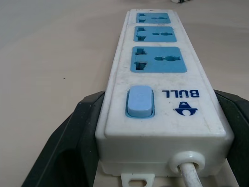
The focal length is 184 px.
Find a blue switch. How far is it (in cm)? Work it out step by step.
Location: (140, 102)
Edges: (126, 102), (153, 102)
Size in pixels = 153 - 126 = 27 px
Real size ≈ 1.2 cm
Distance = focal length · real size / size in pixels = 184 · 1.2 / 27 = 8.2 cm
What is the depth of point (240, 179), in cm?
6.9
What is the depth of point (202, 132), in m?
0.07
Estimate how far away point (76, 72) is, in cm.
17.8
